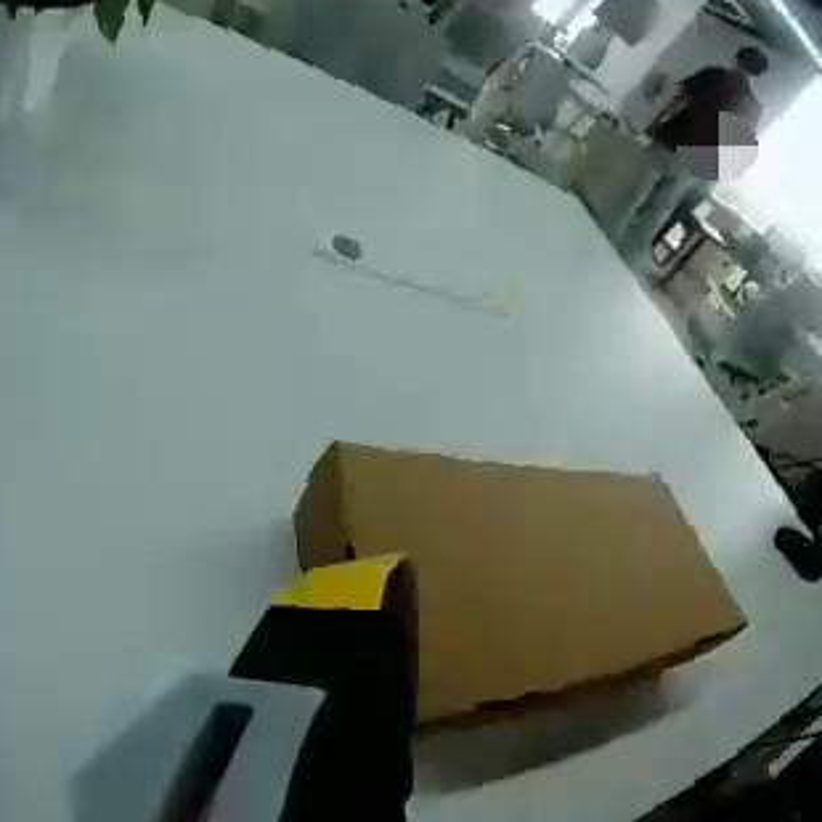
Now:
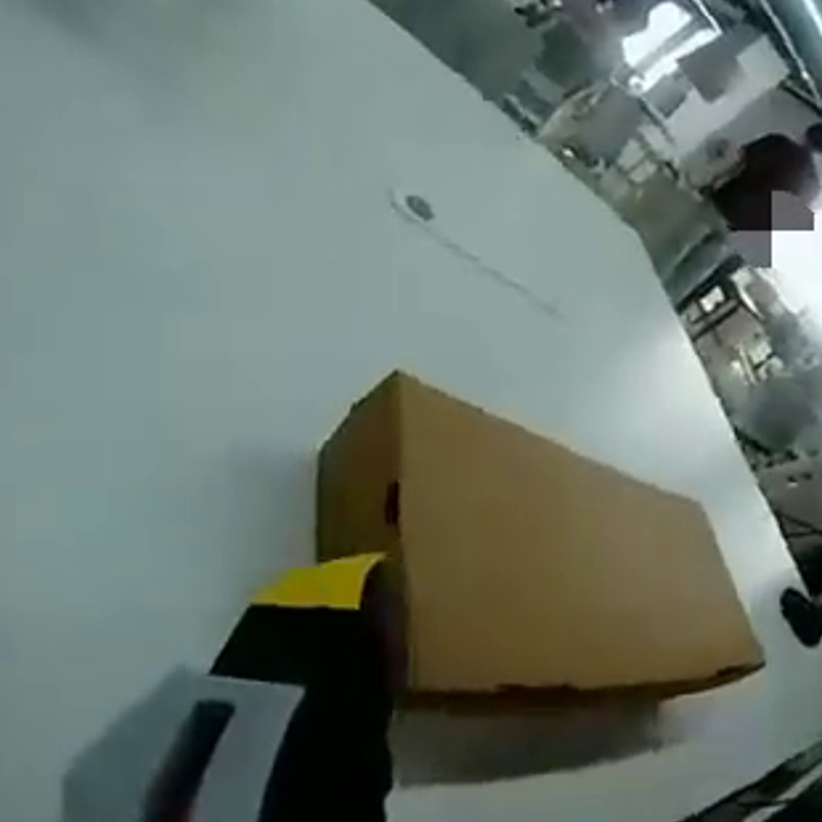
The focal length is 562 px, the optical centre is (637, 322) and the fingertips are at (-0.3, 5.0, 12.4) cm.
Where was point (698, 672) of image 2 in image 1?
[676, 646]
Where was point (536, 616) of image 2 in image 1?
[503, 636]
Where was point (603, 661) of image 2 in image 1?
[580, 657]
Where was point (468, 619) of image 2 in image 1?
[445, 648]
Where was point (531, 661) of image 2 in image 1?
[511, 673]
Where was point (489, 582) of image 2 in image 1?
[452, 616]
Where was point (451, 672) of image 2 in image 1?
[432, 703]
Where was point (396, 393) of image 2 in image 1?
[338, 463]
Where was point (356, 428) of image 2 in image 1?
[315, 493]
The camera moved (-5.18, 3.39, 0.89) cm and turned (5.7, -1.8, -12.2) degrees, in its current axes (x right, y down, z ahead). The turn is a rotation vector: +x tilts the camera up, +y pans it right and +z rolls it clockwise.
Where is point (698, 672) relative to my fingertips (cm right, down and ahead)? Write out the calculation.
In image 1: (676, 646)
Lens distortion: too large to triangulate
Estimated depth ~ 29.8 cm
Right of the camera ~ 3.8 cm
Down from the camera ~ 21.7 cm
From the fingertips = (right, down, depth) - fingertips = (3.8, 21.7, 29.8) - (-0.3, 5.0, 12.4) = (4.1, 16.7, 17.4) cm
Would the fingertips close on that exact spot? no
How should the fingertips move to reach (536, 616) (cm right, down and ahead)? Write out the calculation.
In image 1: (503, 636)
Lens distortion: too large to triangulate
Estimated depth ~ 23.3 cm
Right of the camera ~ -4.7 cm
Down from the camera ~ 13.7 cm
From the fingertips = (right, down, depth) - fingertips = (-4.7, 13.7, 23.3) - (-0.3, 5.0, 12.4) = (-4.4, 8.7, 10.9) cm
Would the fingertips close on that exact spot? no
